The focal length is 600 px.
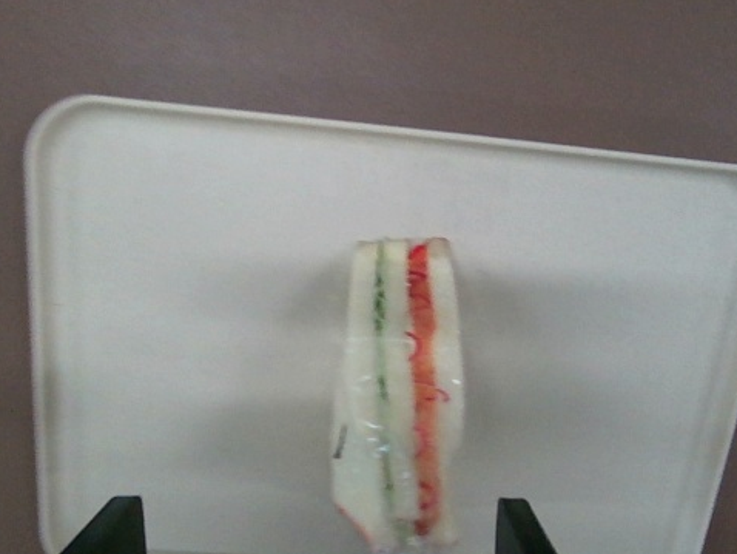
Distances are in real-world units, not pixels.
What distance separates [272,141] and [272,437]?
0.158 meters

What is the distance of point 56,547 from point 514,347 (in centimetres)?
28.2

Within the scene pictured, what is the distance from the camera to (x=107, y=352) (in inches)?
12.33

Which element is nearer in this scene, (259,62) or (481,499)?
(259,62)

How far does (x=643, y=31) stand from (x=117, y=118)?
0.842 ft

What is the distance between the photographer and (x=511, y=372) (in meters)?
0.324

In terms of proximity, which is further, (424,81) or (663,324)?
(663,324)

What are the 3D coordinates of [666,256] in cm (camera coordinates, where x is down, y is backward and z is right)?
(-1.0, -31.5, 15.7)

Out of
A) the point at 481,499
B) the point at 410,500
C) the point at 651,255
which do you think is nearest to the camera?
the point at 410,500

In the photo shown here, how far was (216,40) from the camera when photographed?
0.947 ft

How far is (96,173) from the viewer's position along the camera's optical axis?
29.6cm

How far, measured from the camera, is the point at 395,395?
25.6 centimetres

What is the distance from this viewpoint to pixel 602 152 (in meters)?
0.302

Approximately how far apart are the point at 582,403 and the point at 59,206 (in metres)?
0.294

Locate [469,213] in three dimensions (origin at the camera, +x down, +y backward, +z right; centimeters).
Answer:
(-3.2, -30.7, 5.1)

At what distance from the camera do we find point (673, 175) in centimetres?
30.7

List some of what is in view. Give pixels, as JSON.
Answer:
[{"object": "clear-wrapped white-bread wedge", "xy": [400, 398]}]

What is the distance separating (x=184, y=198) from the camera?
0.300 metres
